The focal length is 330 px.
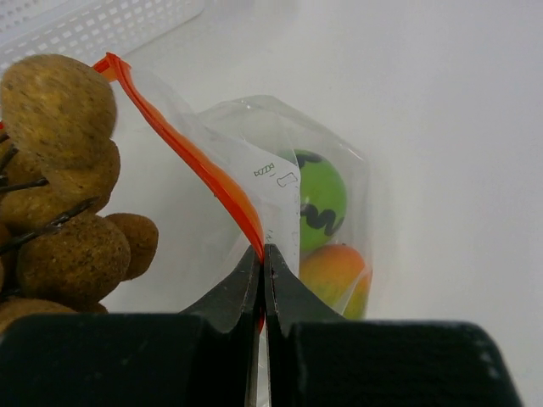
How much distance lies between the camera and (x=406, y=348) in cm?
3.2

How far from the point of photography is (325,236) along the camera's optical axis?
1.000ft

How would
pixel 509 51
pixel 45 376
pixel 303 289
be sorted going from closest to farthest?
1. pixel 45 376
2. pixel 303 289
3. pixel 509 51

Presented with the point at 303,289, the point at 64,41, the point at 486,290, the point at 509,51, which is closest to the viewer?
the point at 303,289

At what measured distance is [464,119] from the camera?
0.351 meters

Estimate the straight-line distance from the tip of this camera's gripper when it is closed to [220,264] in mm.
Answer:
155

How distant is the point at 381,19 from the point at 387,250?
27.0 centimetres

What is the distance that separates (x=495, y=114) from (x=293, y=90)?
0.220 metres

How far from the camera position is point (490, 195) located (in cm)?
32.9

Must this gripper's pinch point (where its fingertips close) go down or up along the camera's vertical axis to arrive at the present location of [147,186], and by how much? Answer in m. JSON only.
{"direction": "up", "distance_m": 0.038}

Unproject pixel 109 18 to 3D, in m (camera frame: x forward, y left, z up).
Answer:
(0.278, 0.137, 0.160)

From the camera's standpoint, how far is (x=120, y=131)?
325mm

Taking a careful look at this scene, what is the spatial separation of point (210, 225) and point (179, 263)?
0.043 metres

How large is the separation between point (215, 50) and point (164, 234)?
0.206 meters

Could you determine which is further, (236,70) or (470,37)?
(470,37)

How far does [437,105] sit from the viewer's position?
0.354 m

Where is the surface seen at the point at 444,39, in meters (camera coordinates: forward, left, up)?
(0.381, -0.200, 0.194)

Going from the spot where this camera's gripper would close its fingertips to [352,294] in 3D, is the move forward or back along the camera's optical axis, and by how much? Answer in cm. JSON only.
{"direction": "forward", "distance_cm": 14.1}

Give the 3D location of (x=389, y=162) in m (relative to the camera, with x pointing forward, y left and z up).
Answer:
(0.332, -0.119, 0.044)

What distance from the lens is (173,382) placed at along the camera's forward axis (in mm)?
30

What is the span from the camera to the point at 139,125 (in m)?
0.328

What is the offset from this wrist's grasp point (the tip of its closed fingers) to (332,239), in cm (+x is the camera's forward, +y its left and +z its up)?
(15.7, -6.0, -1.0)

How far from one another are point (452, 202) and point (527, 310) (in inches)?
4.57

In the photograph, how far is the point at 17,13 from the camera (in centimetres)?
35.2

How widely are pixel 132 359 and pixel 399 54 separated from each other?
1.369ft

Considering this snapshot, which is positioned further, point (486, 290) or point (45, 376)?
point (486, 290)

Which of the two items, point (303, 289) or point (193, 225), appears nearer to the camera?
point (303, 289)
